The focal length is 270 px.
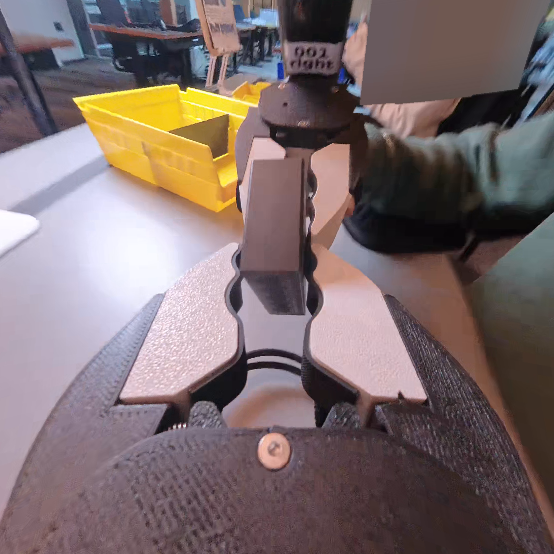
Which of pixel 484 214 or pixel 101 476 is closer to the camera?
pixel 101 476

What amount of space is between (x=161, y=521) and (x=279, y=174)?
0.11 metres

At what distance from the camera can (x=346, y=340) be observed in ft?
0.26

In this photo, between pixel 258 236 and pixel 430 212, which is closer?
pixel 258 236

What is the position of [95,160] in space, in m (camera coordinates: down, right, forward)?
(-0.219, -0.338, 0.493)

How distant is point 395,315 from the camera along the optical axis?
0.284 ft

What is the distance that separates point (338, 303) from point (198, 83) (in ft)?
16.98

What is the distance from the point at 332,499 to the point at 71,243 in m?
0.39

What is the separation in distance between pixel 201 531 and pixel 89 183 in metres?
0.53

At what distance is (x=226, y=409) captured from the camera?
0.21 meters

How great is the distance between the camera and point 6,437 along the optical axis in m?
0.19

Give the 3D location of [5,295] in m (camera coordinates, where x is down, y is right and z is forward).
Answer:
(0.017, -0.266, 0.266)

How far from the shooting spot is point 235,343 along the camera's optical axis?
76 mm

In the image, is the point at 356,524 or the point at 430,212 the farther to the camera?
the point at 430,212

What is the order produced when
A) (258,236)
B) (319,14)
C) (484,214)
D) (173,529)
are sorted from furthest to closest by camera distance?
(484,214) > (319,14) > (258,236) > (173,529)

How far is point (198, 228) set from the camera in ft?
1.23

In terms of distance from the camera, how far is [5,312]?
0.831ft

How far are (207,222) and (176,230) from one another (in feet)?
0.14

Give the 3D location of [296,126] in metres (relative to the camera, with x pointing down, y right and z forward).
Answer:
(-0.110, 0.014, 0.193)

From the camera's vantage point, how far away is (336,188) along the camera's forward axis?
0.584ft

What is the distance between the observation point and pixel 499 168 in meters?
0.33

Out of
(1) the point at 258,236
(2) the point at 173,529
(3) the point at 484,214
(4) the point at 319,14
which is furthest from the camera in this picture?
(3) the point at 484,214

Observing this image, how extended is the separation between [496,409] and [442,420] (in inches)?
9.53
